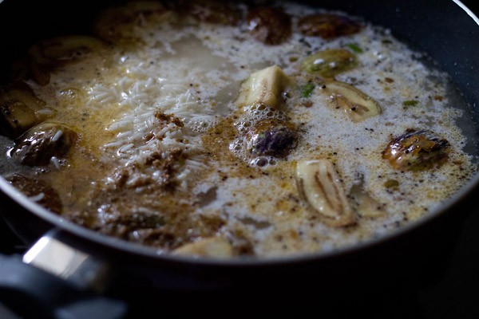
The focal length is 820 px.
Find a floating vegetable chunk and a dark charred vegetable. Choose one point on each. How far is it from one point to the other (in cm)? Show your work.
Floating vegetable chunk: at (58, 54), depth ≈ 45.5 cm
Dark charred vegetable: at (417, 151), depth ≈ 38.6 cm
Offset across the image ≈ 19.2 cm
Depth offset = 45.5 − 38.6 = 6.9 cm
Straight-line distance = √(offset across the image² + depth offset²) = √(19.2² + 6.9²) = 20.4 cm
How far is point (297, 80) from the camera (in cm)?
43.9
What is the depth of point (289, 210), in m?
0.365
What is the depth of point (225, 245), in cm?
34.4
